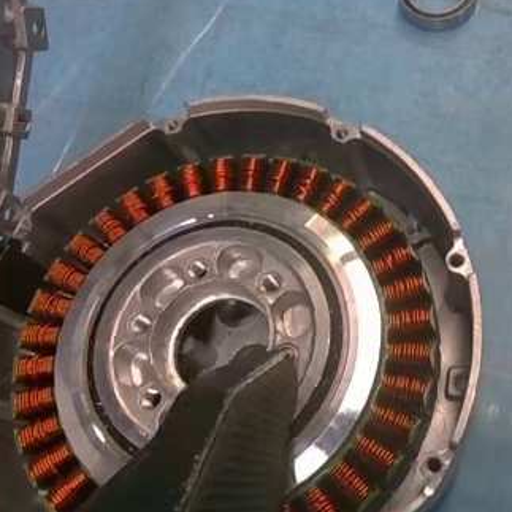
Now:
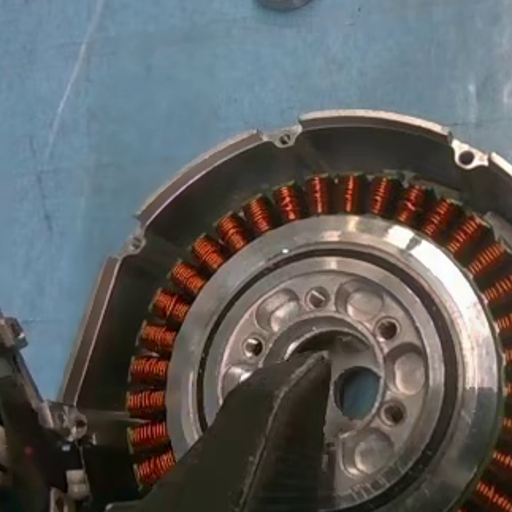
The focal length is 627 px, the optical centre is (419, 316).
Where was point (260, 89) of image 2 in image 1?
[384, 96]
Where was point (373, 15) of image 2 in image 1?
out of view
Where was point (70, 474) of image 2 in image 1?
moved
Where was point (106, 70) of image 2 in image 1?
[237, 36]
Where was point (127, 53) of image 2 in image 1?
[262, 25]
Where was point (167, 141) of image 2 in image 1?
hidden
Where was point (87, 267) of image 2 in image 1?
hidden
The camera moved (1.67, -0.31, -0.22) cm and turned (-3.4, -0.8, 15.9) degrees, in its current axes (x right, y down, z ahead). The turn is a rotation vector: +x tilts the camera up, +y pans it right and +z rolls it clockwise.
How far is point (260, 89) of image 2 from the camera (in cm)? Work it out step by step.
Match in image 1: (384, 96)
Lens distortion: small
Corrected for the turn = (384, 96) rotated by (3.4, 0.8, -15.9) degrees = (327, 71)
Parallax in x = 327 − 260 = 67 px
Pixels from centre = 327 − 419 = -92 px
Depth = (focal length × move right − pixels from centre × move ahead) / parallax = (627 × 1.67 − (-92) × (-0.22)) / 67 = (1047.09 − 20.24) / 67 = 1026.85 / 67 = 15.3 cm
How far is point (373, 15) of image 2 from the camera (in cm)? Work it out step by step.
Match in image 1: out of view, so can't triangulate
Depth by eye ≈ 15.2 cm
